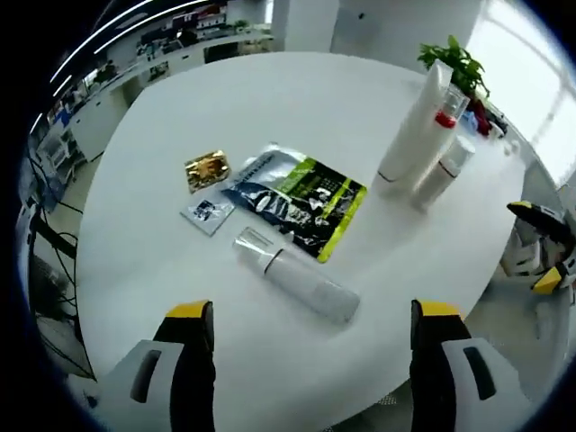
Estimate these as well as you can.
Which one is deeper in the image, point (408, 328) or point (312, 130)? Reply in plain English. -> Comparing point (312, 130) with point (408, 328), the object at greater depth is point (312, 130).
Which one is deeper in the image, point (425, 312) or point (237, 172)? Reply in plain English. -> Comparing point (237, 172) with point (425, 312), the object at greater depth is point (237, 172).
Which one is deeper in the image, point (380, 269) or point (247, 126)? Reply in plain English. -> Comparing point (247, 126) with point (380, 269), the object at greater depth is point (247, 126).
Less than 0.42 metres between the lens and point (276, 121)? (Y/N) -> Y
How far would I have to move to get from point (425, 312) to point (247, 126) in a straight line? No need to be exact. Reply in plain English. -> Straight-line distance, point (425, 312) to point (247, 126): 0.35 metres.
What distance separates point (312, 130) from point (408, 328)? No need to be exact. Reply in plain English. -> Point (312, 130) and point (408, 328) are 0.32 metres apart.
